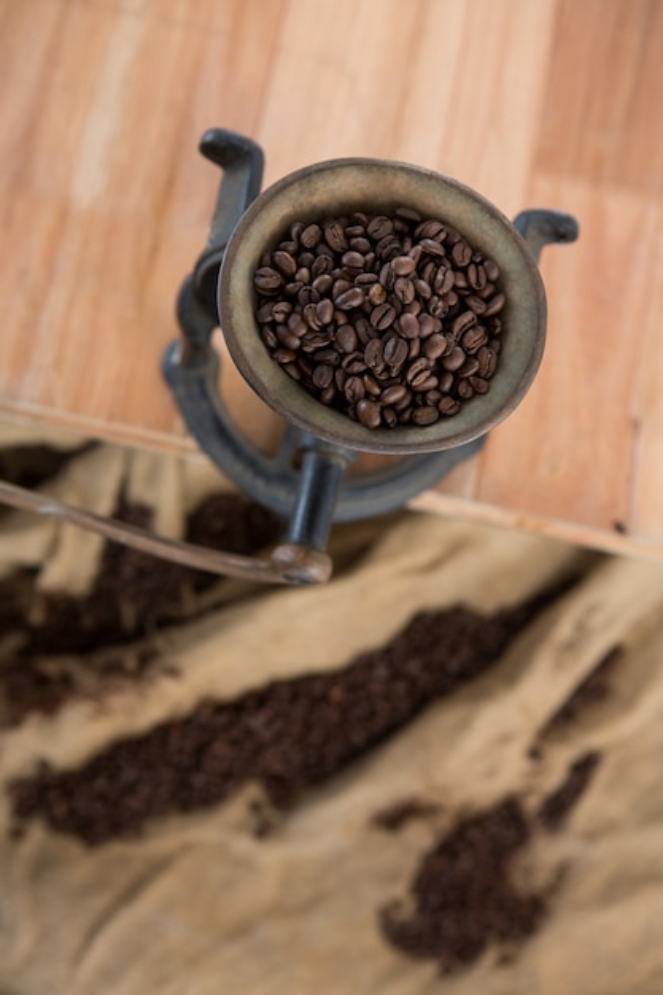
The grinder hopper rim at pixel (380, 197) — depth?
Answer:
55.9 centimetres.
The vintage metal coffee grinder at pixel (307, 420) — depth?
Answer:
53.9 centimetres.
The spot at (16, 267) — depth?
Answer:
79.0 centimetres.
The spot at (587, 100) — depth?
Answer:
82.4 centimetres.
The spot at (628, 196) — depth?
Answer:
81.9 centimetres.
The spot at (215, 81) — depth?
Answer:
80.8 centimetres.
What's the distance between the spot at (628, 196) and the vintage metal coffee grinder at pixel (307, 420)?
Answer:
35.8 centimetres.
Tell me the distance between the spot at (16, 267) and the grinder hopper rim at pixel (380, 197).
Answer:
29.7 centimetres.
